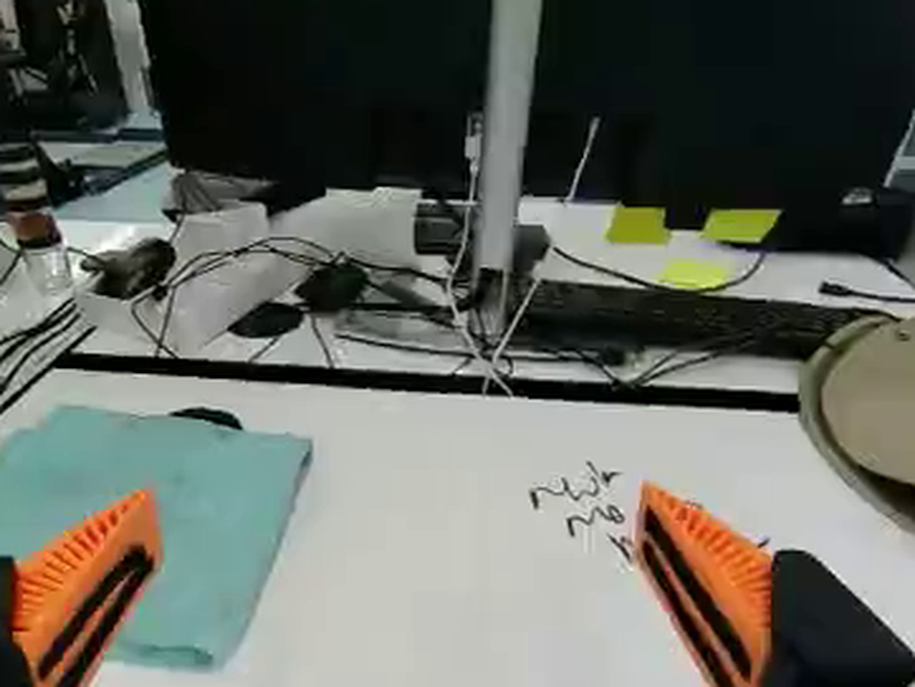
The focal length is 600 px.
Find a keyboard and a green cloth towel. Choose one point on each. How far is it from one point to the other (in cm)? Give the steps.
Keyboard: at (572, 311), depth ≈ 65.7 cm
Green cloth towel: at (223, 486), depth ≈ 45.0 cm
Difference across the image ≈ 35.7 cm
Depth difference = 65.7 − 45.0 = 20.7 cm
Straight-line distance = √(difference across the image² + depth difference²) = √(35.7² + 20.7²) = 41.3 cm
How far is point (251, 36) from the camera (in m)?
0.612
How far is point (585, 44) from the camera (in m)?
0.565
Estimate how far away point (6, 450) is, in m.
0.477
